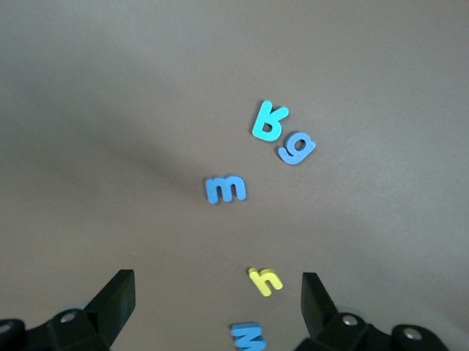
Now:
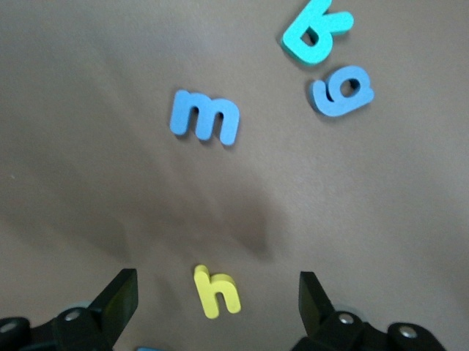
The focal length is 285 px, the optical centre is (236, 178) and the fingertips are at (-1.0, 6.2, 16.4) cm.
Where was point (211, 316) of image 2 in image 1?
[266, 295]
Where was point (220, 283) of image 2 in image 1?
[266, 275]
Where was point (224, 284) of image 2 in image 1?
[268, 275]
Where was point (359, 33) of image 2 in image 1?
[294, 113]
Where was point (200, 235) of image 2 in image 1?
[245, 252]
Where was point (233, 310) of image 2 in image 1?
[278, 288]
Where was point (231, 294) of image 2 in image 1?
[274, 279]
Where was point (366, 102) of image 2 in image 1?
[312, 149]
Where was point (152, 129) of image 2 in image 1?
[199, 204]
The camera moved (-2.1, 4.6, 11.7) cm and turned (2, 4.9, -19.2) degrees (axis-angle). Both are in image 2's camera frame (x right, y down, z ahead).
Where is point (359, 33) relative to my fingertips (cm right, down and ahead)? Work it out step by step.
Same point in image 1: (294, 113)
Lens distortion: small
Corrected for the turn = (294, 113) rotated by (-2, -4.9, 19.2) degrees = (285, 142)
Disparity in y = 142 - 33 = 109 px
Pixels from centre = 142 - 178 = -36 px
Depth = (focal length × move down - pixels from centre × move ahead) / disparity = (285 × 4.6 - (-36) × 11.7) / 109 = (1311 - (-421.2)) / 109 = 1732.2 / 109 = 15.9 cm
Right of the camera = (x - centre x) × depth / focal length = (359 - 236) × 15.9 / 285 = 6.9 cm
Down from the camera = (y - centre y) × depth / focal length = (33 - 178) × 15.9 / 285 = -8.1 cm
From the fingertips = (right, down, depth) - fingertips = (6.9, -8.1, 15.9) - (-1.0, 6.2, 16.4) = (7.9, -14.3, -0.5) cm
Between the fingers? no
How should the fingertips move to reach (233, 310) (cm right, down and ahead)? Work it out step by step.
Same point in image 1: (278, 288)
Lens distortion: small
Corrected for the turn = (278, 288) rotated by (-2, -4.9, 19.2) degrees = (214, 303)
Disparity in x = 214 - 233 = -19 px
Pixels from centre = 214 - 236 = -22 px
Depth = (focal length × move right - pixels from centre × move ahead) / disparity = (285 × (-2.1) - (-22) × 11.7) / (-19) = (-598.5 - (-257.4)) / (-19) = -341.1 / (-19) = 18.0 cm
Right of the camera = (x - centre x) × depth / focal length = (233 - 236) × 18.0 / 285 = -0.2 cm
Down from the camera = (y - centre y) × depth / focal length = (310 - 178) × 18.0 / 285 = 8.3 cm
From the fingertips = (right, down, depth) - fingertips = (-0.2, 8.3, 18.0) - (-1.0, 6.2, 16.4) = (0.8, 2.1, 1.6) cm
Between the fingers? no
